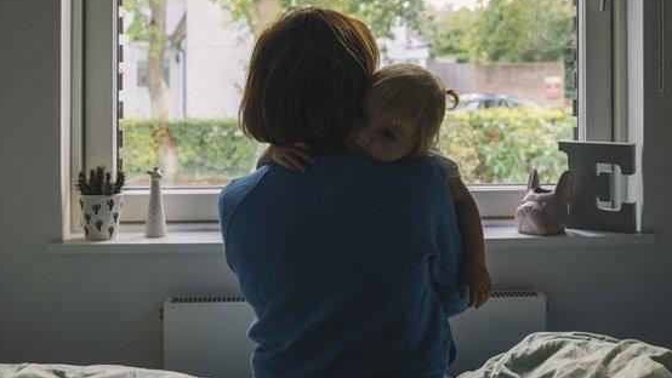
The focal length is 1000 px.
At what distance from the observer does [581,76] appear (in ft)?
8.79

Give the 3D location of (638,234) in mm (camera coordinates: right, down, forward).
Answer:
(775, 116, 2545)

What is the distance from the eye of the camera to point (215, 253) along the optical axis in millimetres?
2437

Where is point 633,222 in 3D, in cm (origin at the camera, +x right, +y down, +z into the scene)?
(76, 9, 255)

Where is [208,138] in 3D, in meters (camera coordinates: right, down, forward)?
(-0.34, -0.13, 2.62)

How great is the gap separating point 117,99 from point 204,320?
0.63 meters

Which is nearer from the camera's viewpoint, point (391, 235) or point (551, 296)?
point (391, 235)

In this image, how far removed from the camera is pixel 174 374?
1924mm

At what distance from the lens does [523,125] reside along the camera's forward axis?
269cm

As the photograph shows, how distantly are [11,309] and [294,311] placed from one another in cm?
120

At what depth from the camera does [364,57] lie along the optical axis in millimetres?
1530

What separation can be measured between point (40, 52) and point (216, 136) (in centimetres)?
49

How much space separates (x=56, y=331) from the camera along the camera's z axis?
246cm

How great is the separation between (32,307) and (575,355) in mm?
1326

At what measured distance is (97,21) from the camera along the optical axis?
101 inches

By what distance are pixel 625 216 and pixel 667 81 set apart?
1.19 feet

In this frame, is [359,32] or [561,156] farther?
[561,156]

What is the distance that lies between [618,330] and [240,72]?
119cm

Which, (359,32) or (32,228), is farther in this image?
(32,228)

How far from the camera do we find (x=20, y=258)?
244cm

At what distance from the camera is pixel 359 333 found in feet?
4.84
